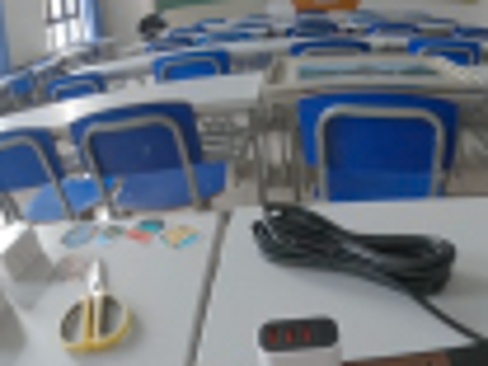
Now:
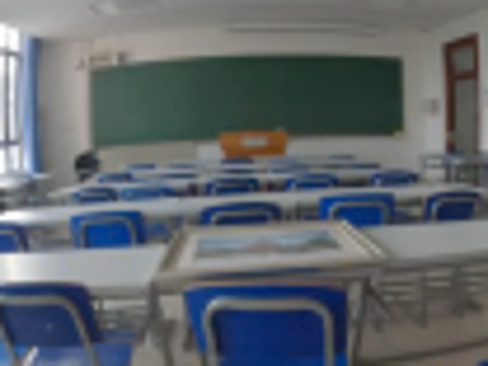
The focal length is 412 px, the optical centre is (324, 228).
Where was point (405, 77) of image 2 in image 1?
out of view
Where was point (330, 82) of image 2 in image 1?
out of view
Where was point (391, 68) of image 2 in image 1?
out of view
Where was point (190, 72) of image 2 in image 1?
out of view
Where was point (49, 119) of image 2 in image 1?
out of view
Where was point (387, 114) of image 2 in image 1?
out of view
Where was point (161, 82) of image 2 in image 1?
out of view
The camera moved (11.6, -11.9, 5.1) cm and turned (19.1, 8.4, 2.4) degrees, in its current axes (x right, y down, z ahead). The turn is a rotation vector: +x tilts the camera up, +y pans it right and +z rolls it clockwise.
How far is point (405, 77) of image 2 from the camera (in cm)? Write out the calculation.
Same point in image 1: out of view, so can't triangulate
Depth by eye ≈ 738.4 cm
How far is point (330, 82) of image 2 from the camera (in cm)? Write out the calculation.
Same point in image 1: out of view, so can't triangulate
Depth by eye ≈ 697.7 cm
